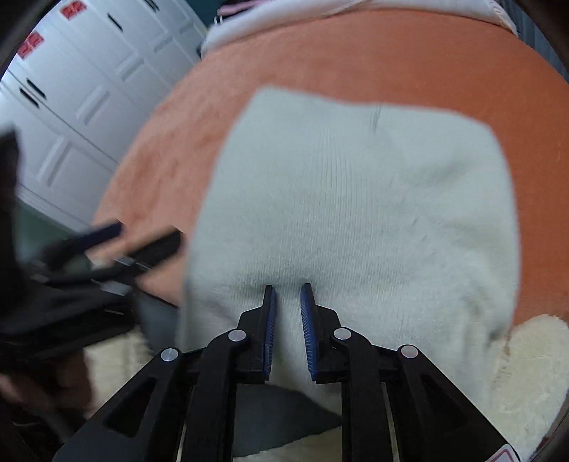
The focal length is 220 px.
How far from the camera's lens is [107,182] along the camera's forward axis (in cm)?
90.1

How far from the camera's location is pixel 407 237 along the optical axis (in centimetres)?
11.8

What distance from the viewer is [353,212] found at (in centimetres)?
13.1

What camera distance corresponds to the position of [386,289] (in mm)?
113

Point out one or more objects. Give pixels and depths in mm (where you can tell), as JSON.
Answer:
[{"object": "fluffy cream rug", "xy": [533, 374]}, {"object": "garment", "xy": [355, 199], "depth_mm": 133}]

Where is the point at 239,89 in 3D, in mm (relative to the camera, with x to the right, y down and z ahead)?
(-92, -298, 356)

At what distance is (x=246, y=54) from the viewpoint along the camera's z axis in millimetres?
489

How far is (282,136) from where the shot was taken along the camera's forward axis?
168 millimetres

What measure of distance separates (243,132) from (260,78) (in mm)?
276

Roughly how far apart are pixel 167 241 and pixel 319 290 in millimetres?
102

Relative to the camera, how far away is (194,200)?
24.7cm

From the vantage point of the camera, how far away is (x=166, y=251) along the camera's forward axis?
0.130 metres

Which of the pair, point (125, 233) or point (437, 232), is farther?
point (125, 233)

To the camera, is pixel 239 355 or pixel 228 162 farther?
pixel 228 162

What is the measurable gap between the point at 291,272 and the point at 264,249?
0.88 inches

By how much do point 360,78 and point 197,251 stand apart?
1.020 feet

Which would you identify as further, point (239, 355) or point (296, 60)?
point (296, 60)

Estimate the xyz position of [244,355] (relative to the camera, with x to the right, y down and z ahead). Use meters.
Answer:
(-0.015, 0.041, 0.070)
